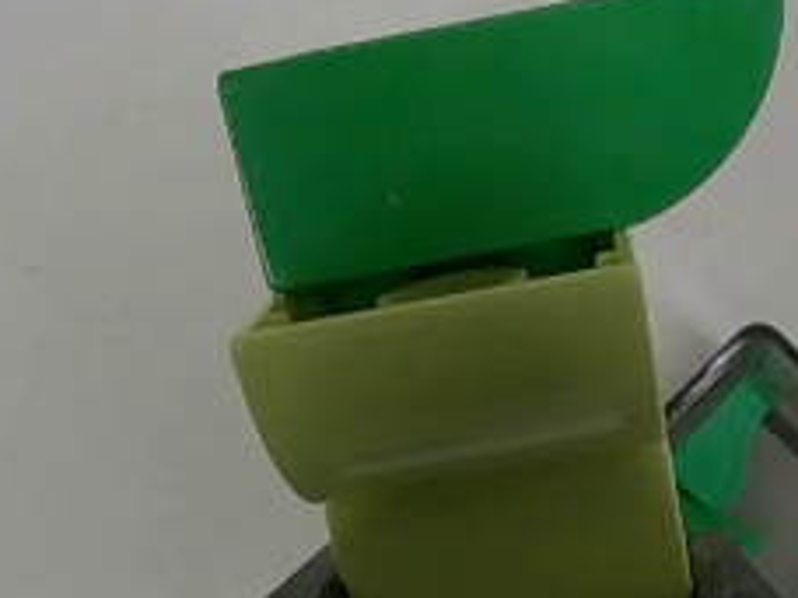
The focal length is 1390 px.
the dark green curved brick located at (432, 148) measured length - 1.8 in.
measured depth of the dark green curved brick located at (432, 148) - 4.7 in.
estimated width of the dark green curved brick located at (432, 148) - 0.8 in.
